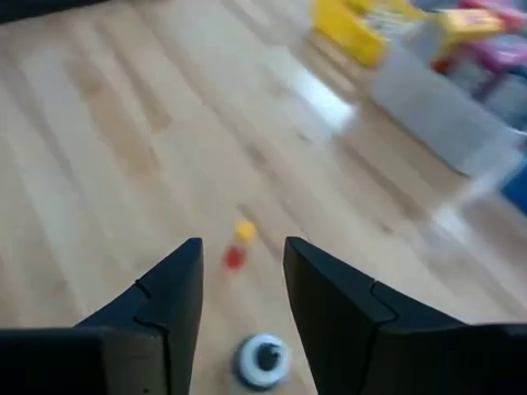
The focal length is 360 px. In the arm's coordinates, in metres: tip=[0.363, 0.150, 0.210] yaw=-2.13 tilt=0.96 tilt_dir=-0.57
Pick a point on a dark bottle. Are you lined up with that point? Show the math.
Dark bottle: pixel (260, 357)
Going straight down, the gripper lands at: (226, 371)
Error right in the image ≈ 0.023 m
Error up in the image ≈ 0.003 m
Image right, in the arm's axes = (cos(yaw), sin(yaw)) = (cos(-2.13), sin(-2.13)) = (-0.531, -0.848)
Image up, in the arm's axes = (-sin(yaw), cos(yaw)) = (0.848, -0.531)
Move = error right × image right + error up × image up = 0.023 × (-0.531, -0.848) + 0.003 × (0.848, -0.531) = (-0.010, -0.021) m
Goal = tip + move = (0.363, 0.150) + (-0.010, -0.021) = (0.353, 0.129) m
Length of the move = √((-0.010)² + (-0.021)²) = 0.023 m
Lined up (within 0.02 m)? 0.023 ≥ 0.02, so no
